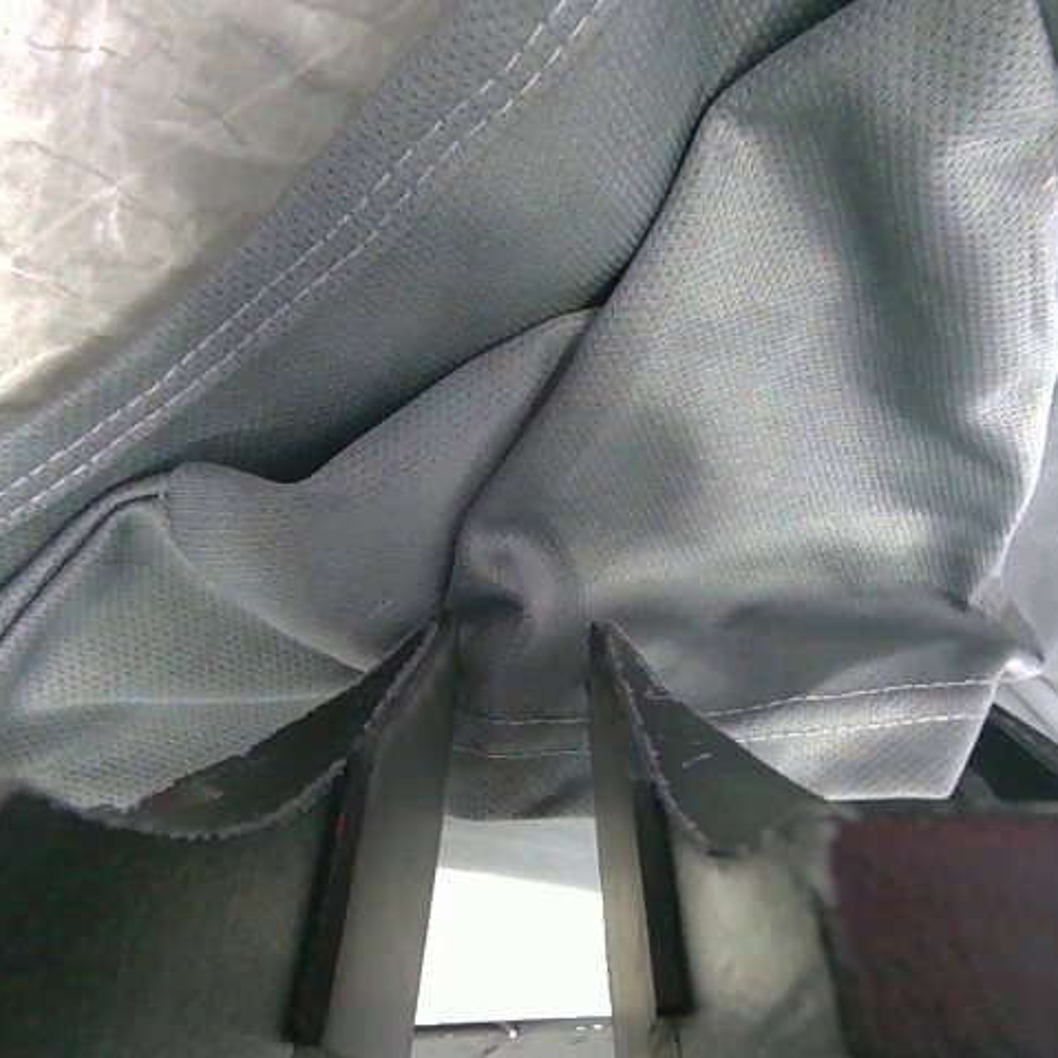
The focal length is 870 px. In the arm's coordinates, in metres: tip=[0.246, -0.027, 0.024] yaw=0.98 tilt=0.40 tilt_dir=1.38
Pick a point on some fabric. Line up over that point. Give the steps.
Fabric: at (875, 418)
Going straight down, the gripper lands at: (512, 618)
Offset right in the picture: about 0.069 m
Offset up in the picture: about 0.026 m
Picture right, in the arm's axes = (cos(yaw), sin(yaw)) = (cos(0.98), sin(0.98)) = (0.557, 0.830)
Picture up, in the arm's axes = (-sin(yaw), cos(yaw)) = (-0.830, 0.557)
Move = offset right * picture right + offset up * picture up = 0.069 * (0.557, 0.830) + 0.026 * (-0.830, 0.557) = (0.017, 0.072) m
Target = tip + move = (0.246, -0.027) + (0.017, 0.072) = (0.263, 0.045) m
Length of the move = sqrt(0.017^2 + 0.072^2) = 0.074 m
Lined up before the move (within 0.02 m)? 0.074 >= 0.02, so no
